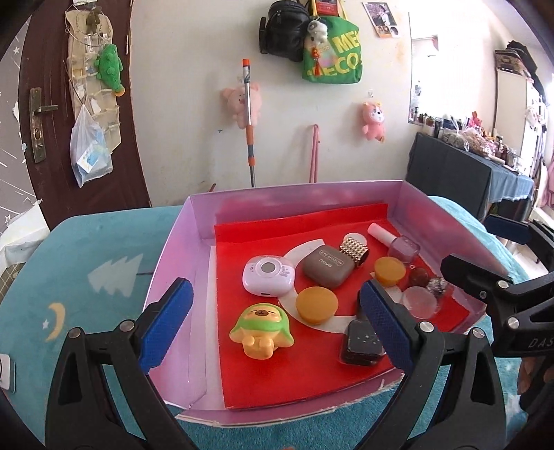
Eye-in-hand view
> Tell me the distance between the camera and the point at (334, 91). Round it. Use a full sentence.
The camera sees the point at (334, 91) at a depth of 1.01 m.
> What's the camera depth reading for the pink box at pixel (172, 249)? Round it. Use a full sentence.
Measured from the camera, the pink box at pixel (172, 249) is 0.18 m away.
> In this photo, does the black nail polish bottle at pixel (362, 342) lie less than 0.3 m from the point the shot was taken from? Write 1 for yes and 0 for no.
1
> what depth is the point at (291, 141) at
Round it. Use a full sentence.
The distance from the camera to the point at (291, 141) is 1.16 m.
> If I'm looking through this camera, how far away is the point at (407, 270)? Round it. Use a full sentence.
The point at (407, 270) is at a depth of 0.22 m.
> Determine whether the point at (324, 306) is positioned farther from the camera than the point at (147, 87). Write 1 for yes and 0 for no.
0
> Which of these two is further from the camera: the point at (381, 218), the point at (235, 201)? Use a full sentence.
In this photo, of the point at (381, 218) and the point at (235, 201), the more distant one is the point at (381, 218).
